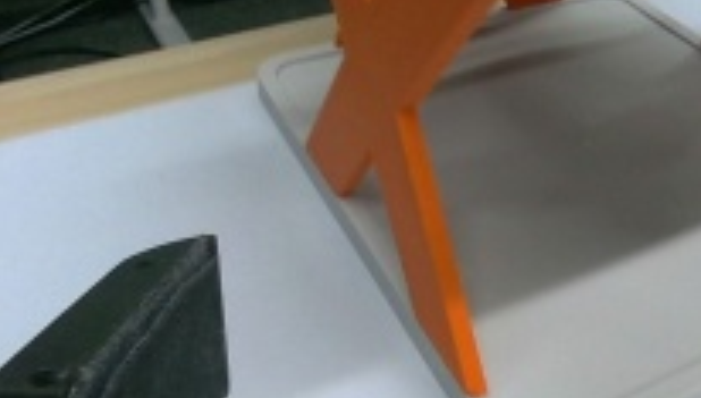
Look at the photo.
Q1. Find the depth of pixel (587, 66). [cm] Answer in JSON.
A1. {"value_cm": 38.4}

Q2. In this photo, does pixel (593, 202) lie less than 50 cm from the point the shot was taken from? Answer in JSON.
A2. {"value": true}

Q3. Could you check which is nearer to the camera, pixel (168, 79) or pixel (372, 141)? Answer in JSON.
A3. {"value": "pixel (372, 141)"}

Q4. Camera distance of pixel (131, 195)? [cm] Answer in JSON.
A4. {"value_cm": 33.1}

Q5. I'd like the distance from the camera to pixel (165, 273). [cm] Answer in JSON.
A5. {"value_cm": 9.0}

